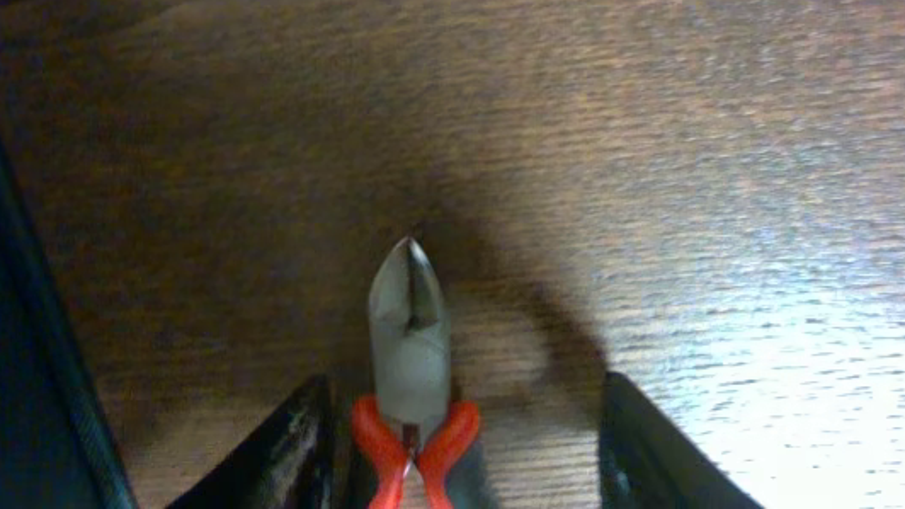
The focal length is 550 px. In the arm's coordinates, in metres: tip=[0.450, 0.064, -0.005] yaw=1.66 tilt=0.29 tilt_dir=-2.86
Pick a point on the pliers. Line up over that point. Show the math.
Pliers: pixel (415, 429)
Going straight down, the gripper lands at: (472, 400)
Error right in the picture ≈ -0.008 m
Error up in the picture ≈ -0.003 m
Picture right, in the arm's axes = (cos(yaw), sin(yaw)) = (cos(1.66), sin(1.66)) = (-0.089, 0.996)
Picture up, in the arm's axes = (-sin(yaw), cos(yaw)) = (-0.996, -0.089)
Move = error right * picture right + error up * picture up = -0.008 * (-0.089, 0.996) + (-0.003) * (-0.996, -0.089) = (0.004, -0.008) m
New position = tip + move = (0.450, 0.064) + (0.004, -0.008) = (0.454, 0.056) m
Length of the move = sqrt(0.004^2 + (-0.008)^2) = 0.009 m
Lined up to begin with (within 0.02 m)? 0.009 < 0.02, so yes
